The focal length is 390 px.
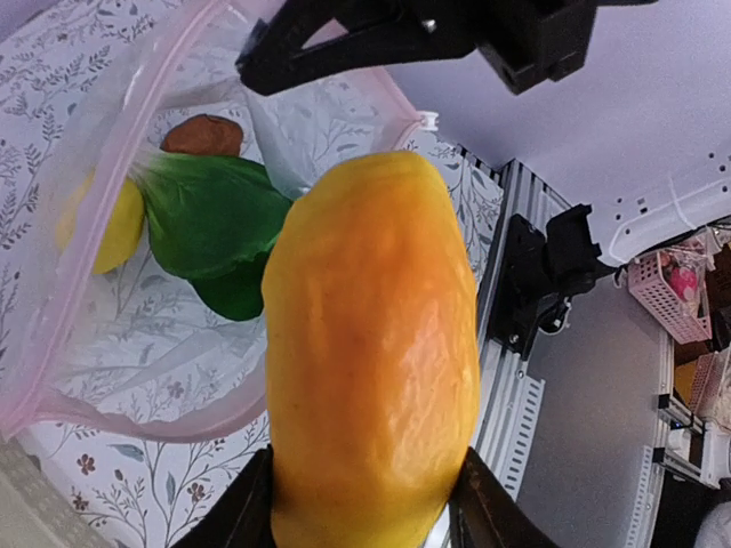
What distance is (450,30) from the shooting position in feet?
0.36

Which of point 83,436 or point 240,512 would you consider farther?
point 83,436

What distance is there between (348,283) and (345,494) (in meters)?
0.04

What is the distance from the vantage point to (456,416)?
7.5 centimetres

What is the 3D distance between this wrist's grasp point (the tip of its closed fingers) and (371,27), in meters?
0.14

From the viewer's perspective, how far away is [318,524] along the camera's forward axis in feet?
0.23

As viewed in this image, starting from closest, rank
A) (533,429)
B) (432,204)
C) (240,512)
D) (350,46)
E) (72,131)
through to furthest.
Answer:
(240,512)
(432,204)
(350,46)
(72,131)
(533,429)

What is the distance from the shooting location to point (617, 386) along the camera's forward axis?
1.745 ft

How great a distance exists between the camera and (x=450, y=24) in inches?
4.22

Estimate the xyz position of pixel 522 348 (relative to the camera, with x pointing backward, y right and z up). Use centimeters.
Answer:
(-44.5, 19.8, -9.8)

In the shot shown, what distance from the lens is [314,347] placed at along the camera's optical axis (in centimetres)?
7.5

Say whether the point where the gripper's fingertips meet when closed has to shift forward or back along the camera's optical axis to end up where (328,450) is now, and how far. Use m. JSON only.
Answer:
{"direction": "back", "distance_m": 0.024}

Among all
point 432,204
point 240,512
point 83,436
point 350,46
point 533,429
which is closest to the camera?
point 240,512

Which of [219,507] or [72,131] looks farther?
[72,131]

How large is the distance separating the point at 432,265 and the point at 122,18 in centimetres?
55.1

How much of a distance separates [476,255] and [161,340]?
0.37 m

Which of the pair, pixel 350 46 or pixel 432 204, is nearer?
pixel 432 204

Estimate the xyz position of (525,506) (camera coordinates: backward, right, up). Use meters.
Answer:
(-0.387, 0.201, -0.291)

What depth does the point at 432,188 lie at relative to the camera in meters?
0.09

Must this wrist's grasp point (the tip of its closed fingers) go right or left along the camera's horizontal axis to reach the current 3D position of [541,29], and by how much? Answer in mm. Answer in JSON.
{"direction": "right", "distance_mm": 48}

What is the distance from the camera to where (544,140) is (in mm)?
540

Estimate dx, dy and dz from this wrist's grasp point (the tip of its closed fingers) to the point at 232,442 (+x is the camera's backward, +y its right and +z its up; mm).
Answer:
(-200, -109, -94)

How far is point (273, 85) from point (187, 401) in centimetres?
26.7

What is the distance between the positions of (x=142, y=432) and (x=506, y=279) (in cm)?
43.3

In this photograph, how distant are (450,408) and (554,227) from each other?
385 mm

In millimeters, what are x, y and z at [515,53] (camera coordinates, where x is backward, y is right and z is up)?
(-103, 48, 68)

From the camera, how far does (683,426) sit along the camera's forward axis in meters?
0.60
